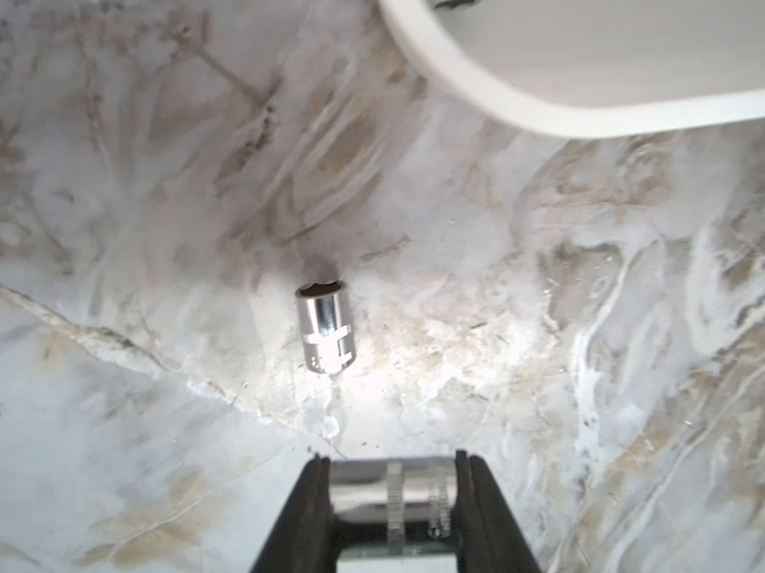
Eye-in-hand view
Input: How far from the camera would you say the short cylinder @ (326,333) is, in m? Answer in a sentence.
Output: The z-distance from the camera to the short cylinder @ (326,333) is 0.144 m.
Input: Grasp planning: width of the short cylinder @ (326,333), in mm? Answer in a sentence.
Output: The real width of the short cylinder @ (326,333) is roughly 17 mm.
